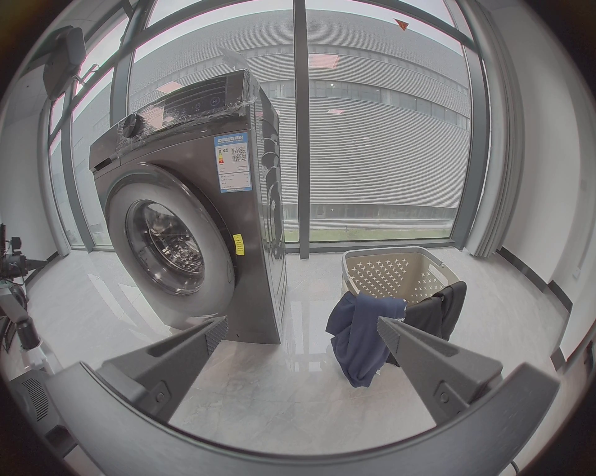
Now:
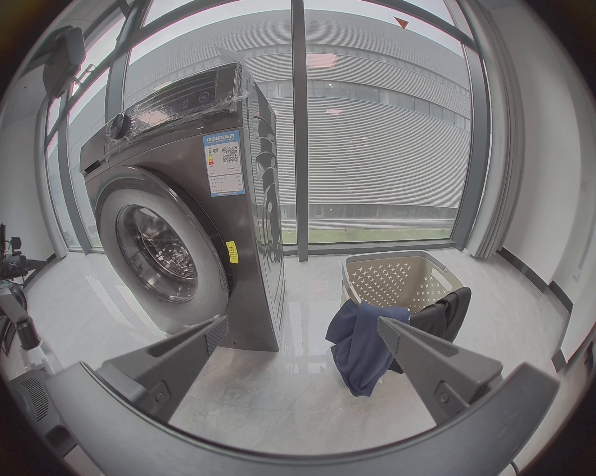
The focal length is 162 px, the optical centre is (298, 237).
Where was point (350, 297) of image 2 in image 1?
[349, 289]
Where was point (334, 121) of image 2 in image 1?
[336, 121]
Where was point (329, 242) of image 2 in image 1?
[330, 240]
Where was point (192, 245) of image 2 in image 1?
[202, 237]
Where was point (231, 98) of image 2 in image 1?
[240, 103]
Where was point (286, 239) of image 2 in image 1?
[287, 238]
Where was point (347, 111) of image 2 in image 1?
[348, 111]
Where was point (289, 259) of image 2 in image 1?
[291, 256]
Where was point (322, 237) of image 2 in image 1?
[324, 236]
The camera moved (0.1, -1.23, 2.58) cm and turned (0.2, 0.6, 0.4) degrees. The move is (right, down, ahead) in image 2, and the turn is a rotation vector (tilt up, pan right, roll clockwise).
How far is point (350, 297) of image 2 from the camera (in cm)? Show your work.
Same point in image 1: (349, 289)
Lens distortion: small
Corrected for the turn = (349, 289) rotated by (-0.2, -0.6, -0.4) degrees = (348, 289)
Shift in y = 289 − 297 = -8 px, too small to triangulate
Estimated depth ≈ 40.7 cm
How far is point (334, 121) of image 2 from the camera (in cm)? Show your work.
Same point in image 1: (336, 121)
Lens distortion: too large to triangulate
Estimated depth ≈ 85.3 cm
